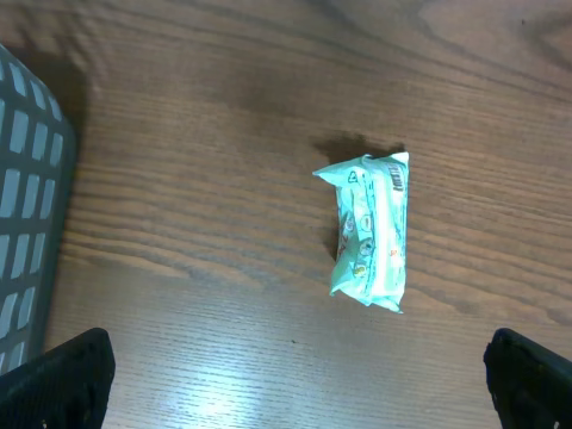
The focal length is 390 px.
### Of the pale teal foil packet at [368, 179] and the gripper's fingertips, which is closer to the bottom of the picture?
The gripper's fingertips

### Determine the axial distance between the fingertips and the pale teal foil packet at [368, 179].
20 cm

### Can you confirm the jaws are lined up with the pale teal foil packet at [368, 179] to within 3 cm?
No

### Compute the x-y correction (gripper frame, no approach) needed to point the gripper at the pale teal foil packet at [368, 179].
5 cm right and 3 cm down

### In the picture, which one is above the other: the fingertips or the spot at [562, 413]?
The fingertips

